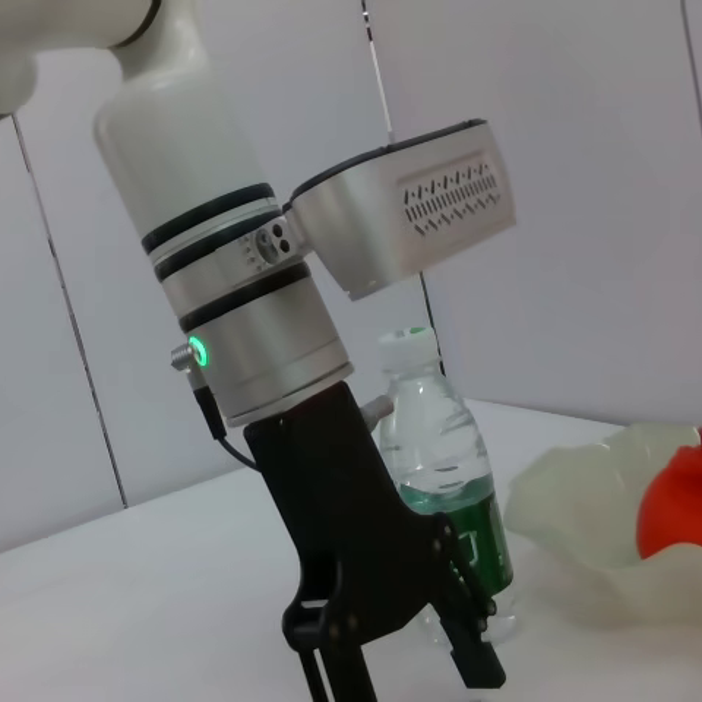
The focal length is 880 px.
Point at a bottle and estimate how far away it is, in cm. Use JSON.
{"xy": [432, 446], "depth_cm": 48.1}
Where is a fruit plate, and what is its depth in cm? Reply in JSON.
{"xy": [575, 500], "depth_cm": 57.9}
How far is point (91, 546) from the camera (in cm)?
83.0
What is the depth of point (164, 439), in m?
0.949
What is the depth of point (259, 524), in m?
0.779
